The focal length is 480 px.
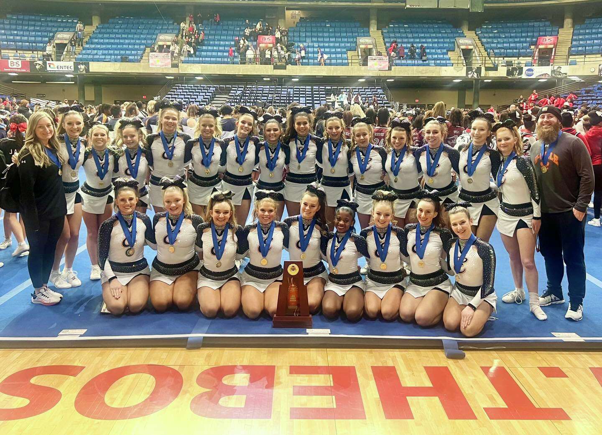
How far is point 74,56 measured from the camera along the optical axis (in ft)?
63.9

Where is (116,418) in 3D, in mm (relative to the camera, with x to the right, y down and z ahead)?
(-944, 1027, 2432)

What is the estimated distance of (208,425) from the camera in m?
2.39

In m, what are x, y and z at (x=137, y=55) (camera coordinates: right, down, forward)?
(-6.87, -6.80, 20.02)

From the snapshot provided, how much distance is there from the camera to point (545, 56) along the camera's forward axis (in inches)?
765

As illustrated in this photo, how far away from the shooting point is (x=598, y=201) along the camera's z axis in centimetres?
659

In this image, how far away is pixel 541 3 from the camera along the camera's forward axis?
68.8ft

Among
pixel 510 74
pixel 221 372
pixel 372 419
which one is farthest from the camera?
pixel 510 74

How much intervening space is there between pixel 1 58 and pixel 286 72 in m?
11.1

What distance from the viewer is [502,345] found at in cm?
318

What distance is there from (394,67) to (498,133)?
1568 cm

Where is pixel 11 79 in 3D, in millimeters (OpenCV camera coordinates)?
(-12051, -5761, 19812)

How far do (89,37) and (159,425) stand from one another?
2267 centimetres

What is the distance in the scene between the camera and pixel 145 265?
373 cm

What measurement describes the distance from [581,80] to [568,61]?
1.21 m

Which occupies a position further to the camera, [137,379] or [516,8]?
[516,8]

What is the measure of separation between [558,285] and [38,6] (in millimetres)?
25074

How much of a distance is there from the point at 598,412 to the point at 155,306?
2.90m

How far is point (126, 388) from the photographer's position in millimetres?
2688

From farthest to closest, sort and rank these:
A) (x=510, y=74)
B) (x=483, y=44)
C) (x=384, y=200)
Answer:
(x=483, y=44) → (x=510, y=74) → (x=384, y=200)

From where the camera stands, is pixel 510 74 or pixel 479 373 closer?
pixel 479 373

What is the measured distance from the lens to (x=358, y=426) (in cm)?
238

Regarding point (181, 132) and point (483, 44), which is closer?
point (181, 132)
